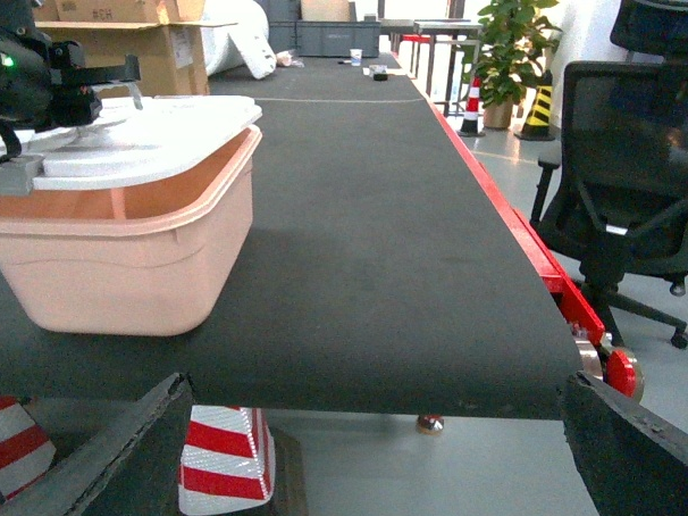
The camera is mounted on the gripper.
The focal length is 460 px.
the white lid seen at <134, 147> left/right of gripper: left
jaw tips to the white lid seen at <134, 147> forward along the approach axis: 11.8 inches
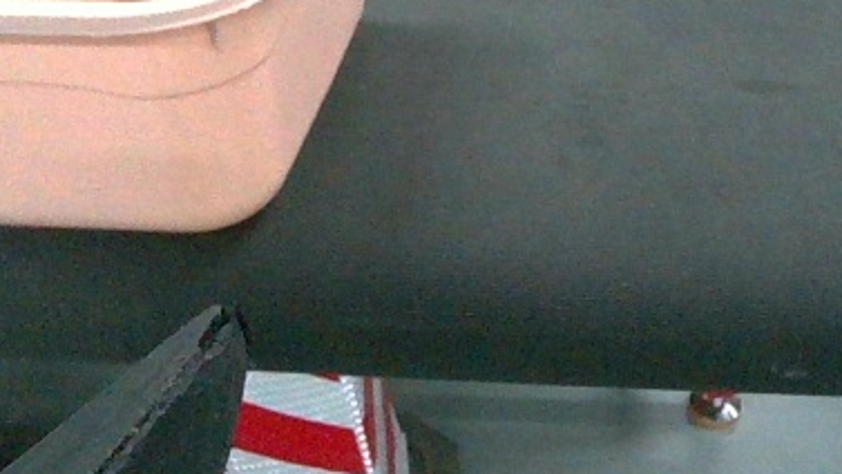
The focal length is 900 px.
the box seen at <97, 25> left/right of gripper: left
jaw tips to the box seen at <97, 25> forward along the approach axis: 10.4 inches
